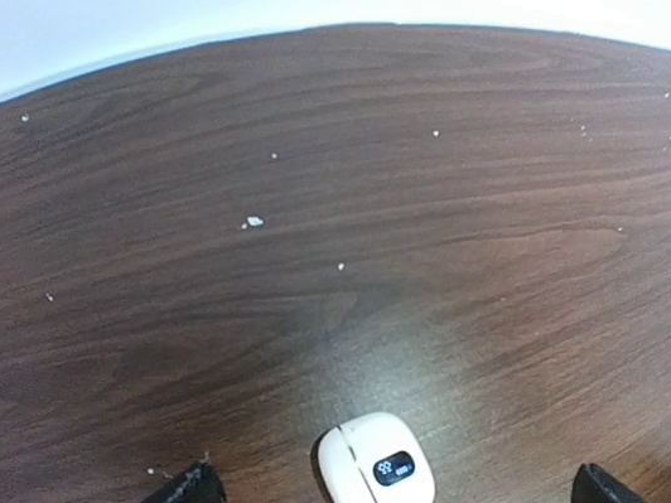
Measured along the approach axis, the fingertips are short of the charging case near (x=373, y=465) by 56 mm.
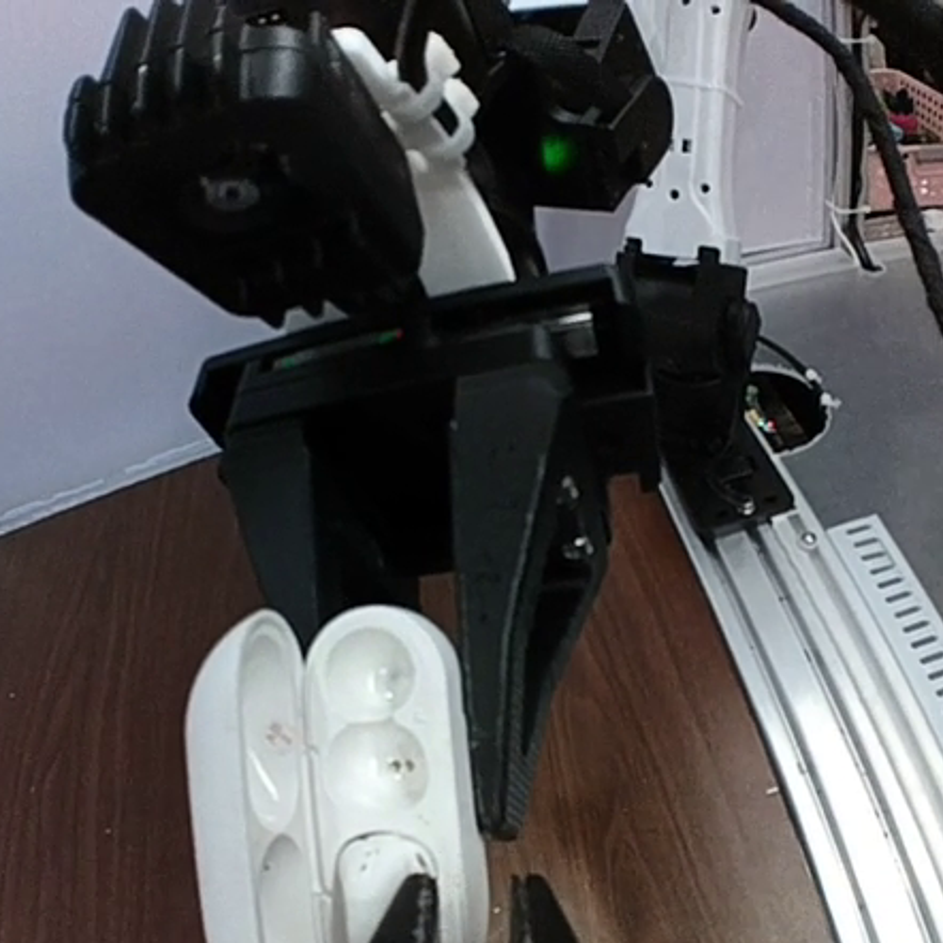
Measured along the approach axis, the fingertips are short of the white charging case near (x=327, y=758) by 19 mm.
